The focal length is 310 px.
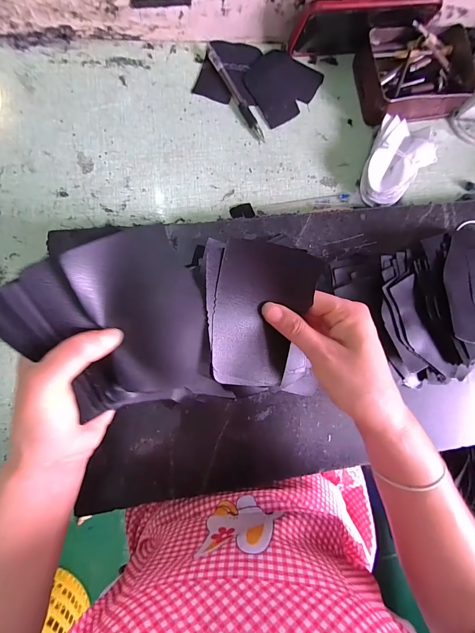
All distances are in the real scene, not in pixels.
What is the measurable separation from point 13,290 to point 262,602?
0.791 ft

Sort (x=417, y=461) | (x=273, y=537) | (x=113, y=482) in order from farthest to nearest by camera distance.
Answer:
(x=113, y=482)
(x=273, y=537)
(x=417, y=461)

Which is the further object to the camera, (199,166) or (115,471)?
(199,166)

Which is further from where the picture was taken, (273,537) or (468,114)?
(468,114)

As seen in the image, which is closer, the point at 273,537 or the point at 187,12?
the point at 273,537

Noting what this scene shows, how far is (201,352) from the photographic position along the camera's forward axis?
0.774 ft

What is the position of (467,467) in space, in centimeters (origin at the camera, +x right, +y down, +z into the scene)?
(43.3, 28.4, 59.2)

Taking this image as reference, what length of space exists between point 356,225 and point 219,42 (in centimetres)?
29.2

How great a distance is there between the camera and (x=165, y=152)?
1.223 ft

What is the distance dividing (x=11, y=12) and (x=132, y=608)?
0.555 m

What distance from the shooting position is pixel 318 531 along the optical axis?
0.934 ft

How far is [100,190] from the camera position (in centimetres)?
36.2

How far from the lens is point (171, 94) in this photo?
1.235ft

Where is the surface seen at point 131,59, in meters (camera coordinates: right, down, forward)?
(-0.129, -0.312, 0.373)

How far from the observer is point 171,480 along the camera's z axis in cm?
33.6

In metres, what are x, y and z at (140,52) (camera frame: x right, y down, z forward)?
(-0.119, -0.323, 0.375)

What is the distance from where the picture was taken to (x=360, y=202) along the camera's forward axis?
0.395 m

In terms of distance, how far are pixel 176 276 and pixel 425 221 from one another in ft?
1.090

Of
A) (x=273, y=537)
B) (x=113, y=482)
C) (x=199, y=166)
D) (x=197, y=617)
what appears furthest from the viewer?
(x=199, y=166)

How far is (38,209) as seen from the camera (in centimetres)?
35.3

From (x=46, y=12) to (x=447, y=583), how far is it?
0.667m

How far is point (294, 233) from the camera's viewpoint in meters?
0.361

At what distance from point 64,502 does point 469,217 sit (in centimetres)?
51.5
